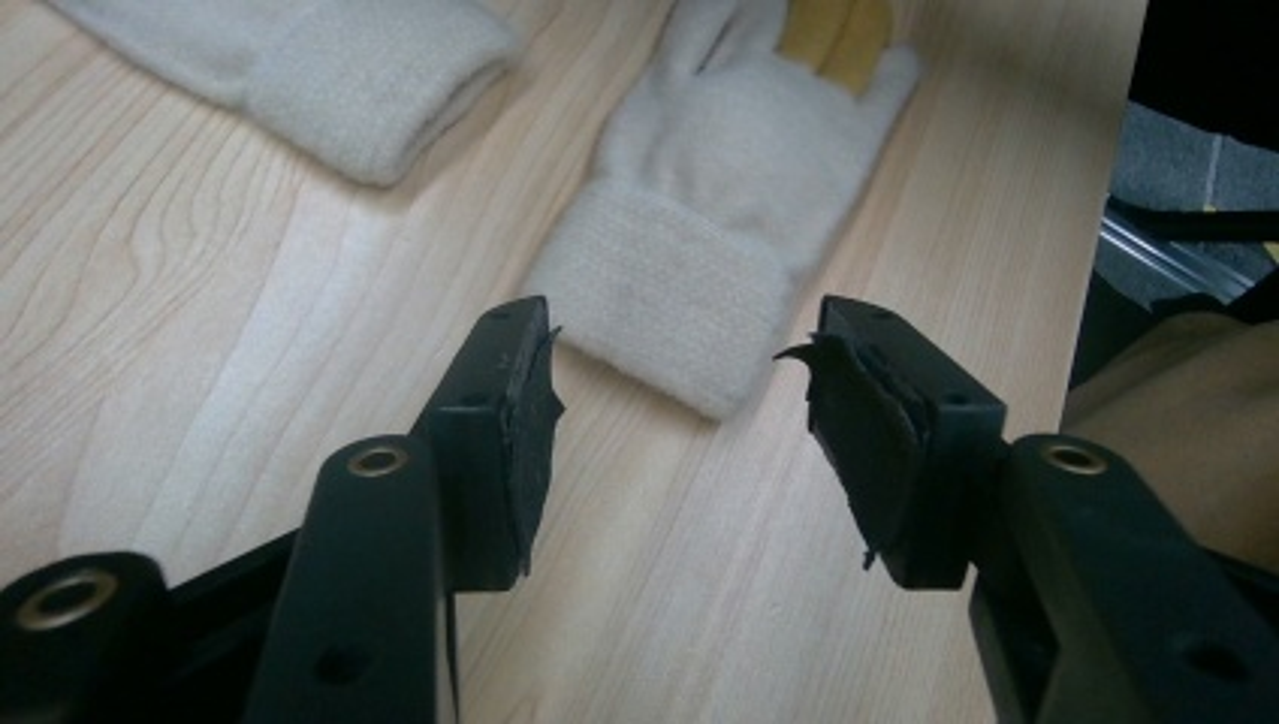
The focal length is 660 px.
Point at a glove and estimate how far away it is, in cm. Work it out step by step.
Pixel: (740, 143)
Edges: (608, 129), (825, 242)
Apparent size = sqrt((825 - 608)^2 + (242 - 129)^2) = 245 px
Physical size ≈ 8.1 cm
Depth = focal length * physical size / apparent size = 660 * 8.1 / 245 = 21.8 cm
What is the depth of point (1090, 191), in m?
0.27
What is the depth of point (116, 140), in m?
0.19
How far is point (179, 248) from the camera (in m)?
0.19
